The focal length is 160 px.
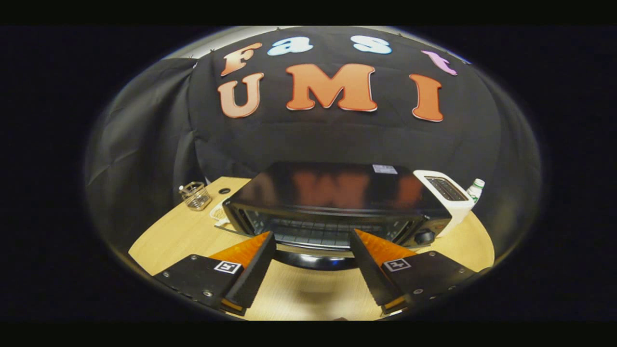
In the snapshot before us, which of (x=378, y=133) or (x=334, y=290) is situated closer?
(x=334, y=290)

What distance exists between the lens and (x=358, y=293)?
22.4 cm

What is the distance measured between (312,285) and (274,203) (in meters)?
0.217

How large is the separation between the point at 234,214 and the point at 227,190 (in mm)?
542

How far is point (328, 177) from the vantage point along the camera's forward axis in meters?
0.323

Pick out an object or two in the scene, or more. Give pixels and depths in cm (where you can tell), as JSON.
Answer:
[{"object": "pale wooden tabletop", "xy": [308, 293], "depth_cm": 23.7}, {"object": "small wire basket", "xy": [195, 195]}, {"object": "white pop-up toaster", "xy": [445, 193]}, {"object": "green cap", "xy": [476, 188]}, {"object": "round black knob", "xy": [423, 235], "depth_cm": 19.2}]

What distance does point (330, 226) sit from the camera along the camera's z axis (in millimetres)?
393

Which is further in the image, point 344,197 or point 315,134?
point 315,134

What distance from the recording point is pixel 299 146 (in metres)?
0.685

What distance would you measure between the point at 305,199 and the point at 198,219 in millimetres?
530

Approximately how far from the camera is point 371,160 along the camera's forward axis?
63.8 cm

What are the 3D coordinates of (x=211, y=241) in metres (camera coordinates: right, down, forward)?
(-0.315, 0.221, 0.384)

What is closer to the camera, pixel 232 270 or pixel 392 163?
pixel 232 270

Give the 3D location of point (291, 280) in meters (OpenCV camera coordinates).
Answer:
(-0.046, 0.247, 0.269)

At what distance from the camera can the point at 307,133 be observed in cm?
64.2

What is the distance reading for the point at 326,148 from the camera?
2.159 feet

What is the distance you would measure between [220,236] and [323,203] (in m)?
0.392

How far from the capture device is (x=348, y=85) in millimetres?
498
